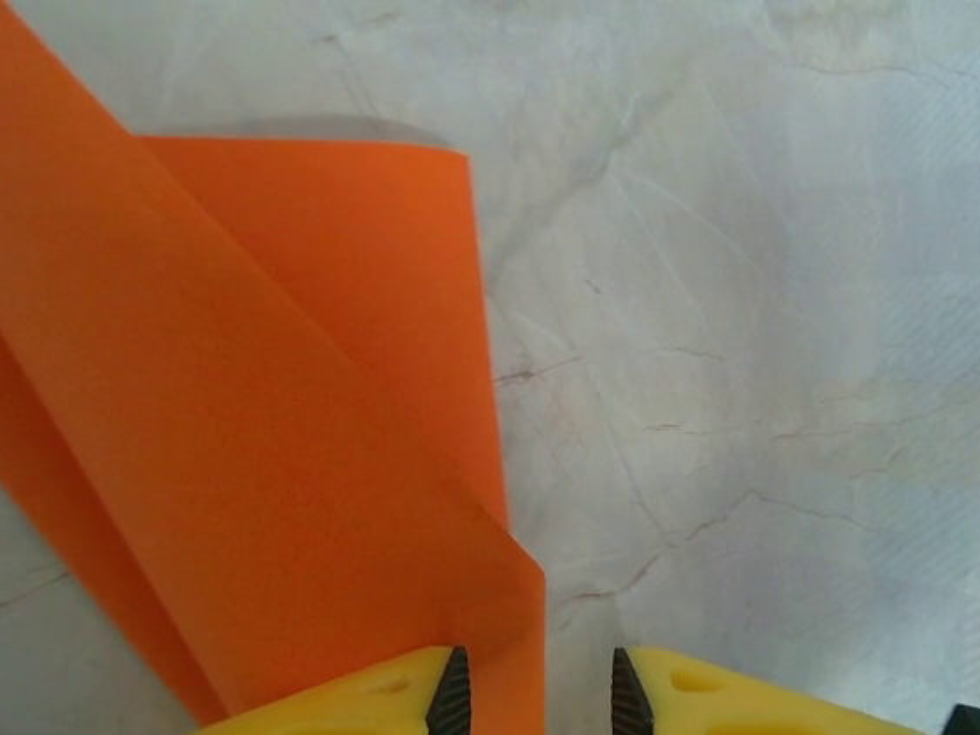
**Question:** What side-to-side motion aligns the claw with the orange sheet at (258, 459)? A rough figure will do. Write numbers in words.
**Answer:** left three centimetres

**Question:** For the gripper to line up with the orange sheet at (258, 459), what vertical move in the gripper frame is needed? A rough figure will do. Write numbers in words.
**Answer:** up three centimetres

